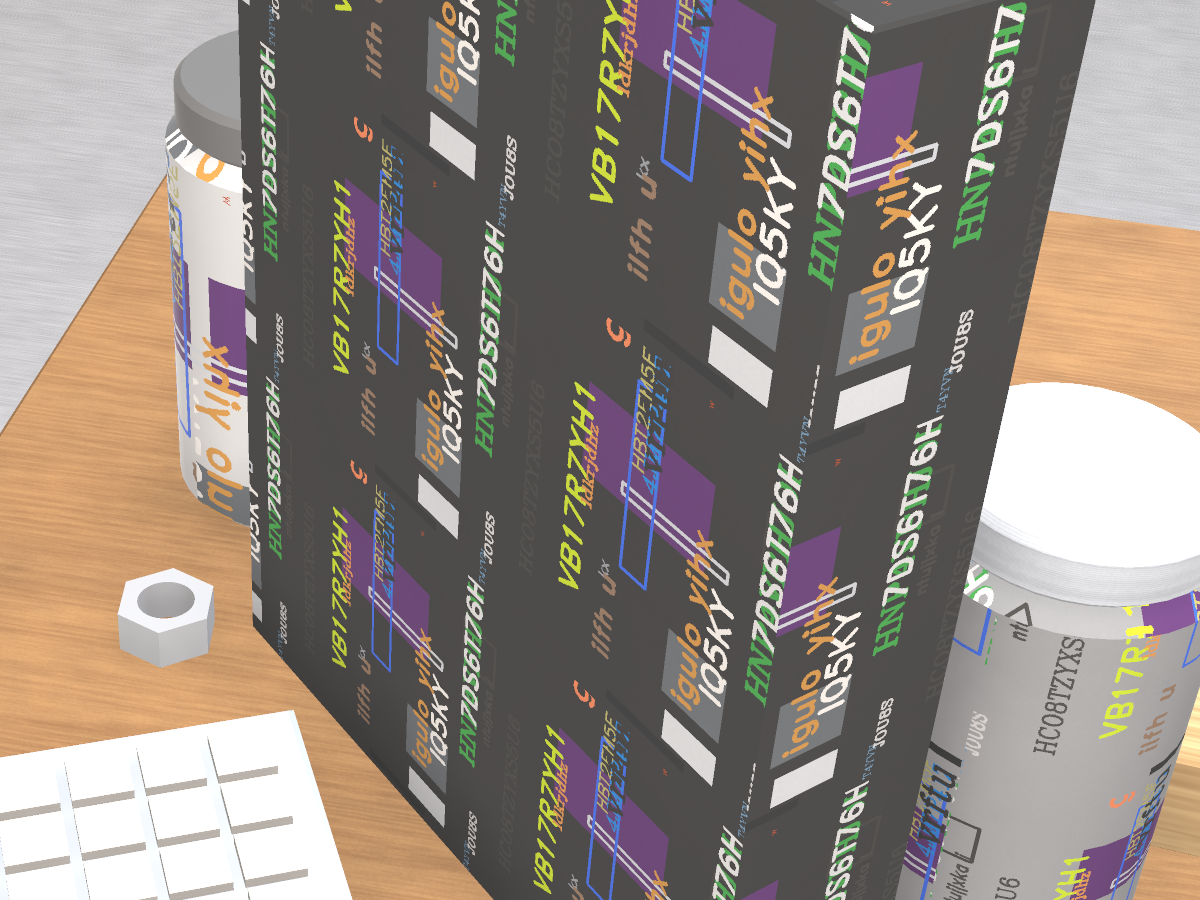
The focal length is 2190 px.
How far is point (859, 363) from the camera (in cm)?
39.8
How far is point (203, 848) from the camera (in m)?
0.558
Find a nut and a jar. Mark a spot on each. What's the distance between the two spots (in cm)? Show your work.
Nut: pixel (159, 631), depth ≈ 62.9 cm
Jar: pixel (1065, 656), depth ≈ 48.6 cm
Offset across the image ≈ 23.0 cm
Depth offset = 62.9 − 48.6 = 14.3 cm
Total distance = √(offset across the image² + depth offset²) = √(23.0² + 14.3²) = 27.1 cm
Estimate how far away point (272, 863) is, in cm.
55.6
